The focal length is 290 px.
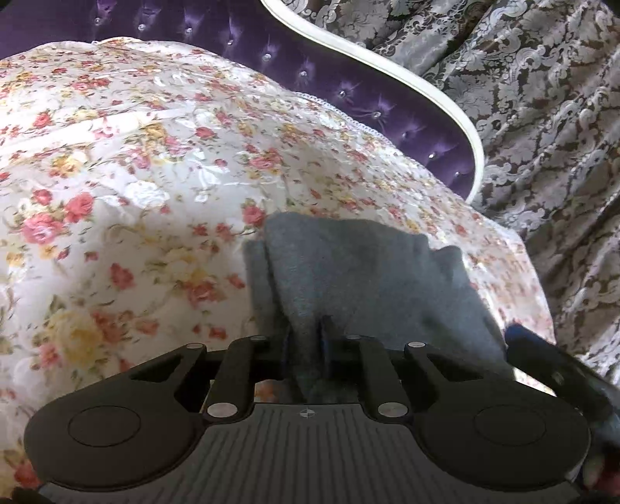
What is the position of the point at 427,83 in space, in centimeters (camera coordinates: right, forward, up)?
(28.7, 54.9, 41.9)

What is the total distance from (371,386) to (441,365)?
0.03 meters

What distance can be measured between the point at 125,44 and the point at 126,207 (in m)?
0.47

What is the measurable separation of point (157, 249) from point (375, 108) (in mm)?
583

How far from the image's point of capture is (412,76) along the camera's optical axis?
0.54 meters

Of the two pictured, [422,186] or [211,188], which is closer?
[211,188]

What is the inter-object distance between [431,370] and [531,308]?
621 mm

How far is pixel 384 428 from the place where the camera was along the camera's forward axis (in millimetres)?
54

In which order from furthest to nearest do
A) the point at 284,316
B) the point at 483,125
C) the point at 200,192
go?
the point at 483,125
the point at 200,192
the point at 284,316

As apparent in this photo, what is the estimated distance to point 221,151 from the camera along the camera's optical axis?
0.811ft

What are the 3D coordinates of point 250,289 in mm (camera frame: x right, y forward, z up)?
(-34, 172, -18)

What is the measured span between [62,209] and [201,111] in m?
0.20

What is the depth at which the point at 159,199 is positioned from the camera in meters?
0.18

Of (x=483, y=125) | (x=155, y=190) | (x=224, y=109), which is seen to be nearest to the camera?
(x=155, y=190)

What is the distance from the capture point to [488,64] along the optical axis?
49.6 centimetres

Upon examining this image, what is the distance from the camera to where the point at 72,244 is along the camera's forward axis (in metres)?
0.12

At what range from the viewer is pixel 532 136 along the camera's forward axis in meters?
0.56

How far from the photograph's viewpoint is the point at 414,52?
1.676 ft

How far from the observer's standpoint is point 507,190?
725mm

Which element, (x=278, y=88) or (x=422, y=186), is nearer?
(x=278, y=88)

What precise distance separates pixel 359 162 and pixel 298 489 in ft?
1.39

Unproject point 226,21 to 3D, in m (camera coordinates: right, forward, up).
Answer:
(-0.166, 0.429, 0.494)

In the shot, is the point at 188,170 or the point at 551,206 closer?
the point at 188,170
